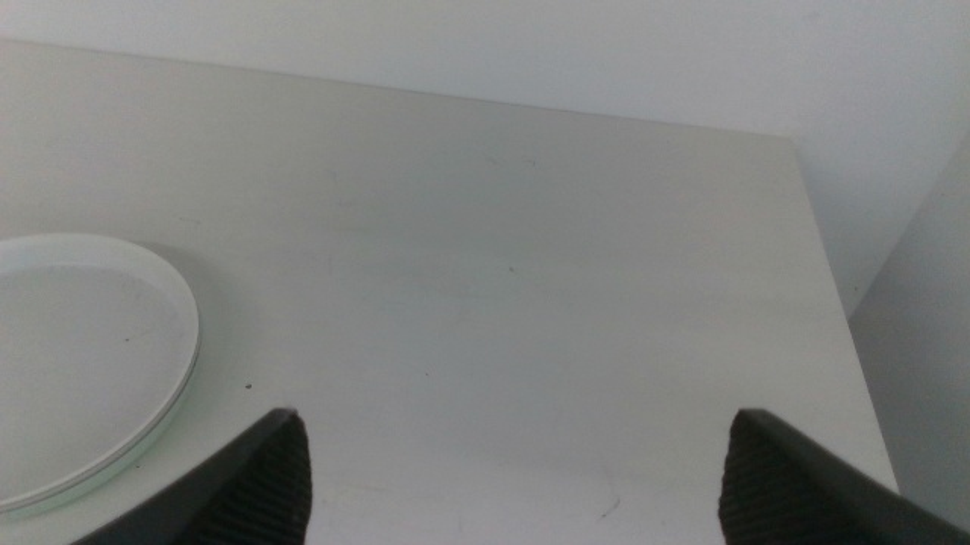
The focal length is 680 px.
Q: How far must you still advance to be level with the white bowl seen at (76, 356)?
A: Roughly 25.8 cm.
Q: can u tell if the white bowl is left or right of gripper
A: Left.
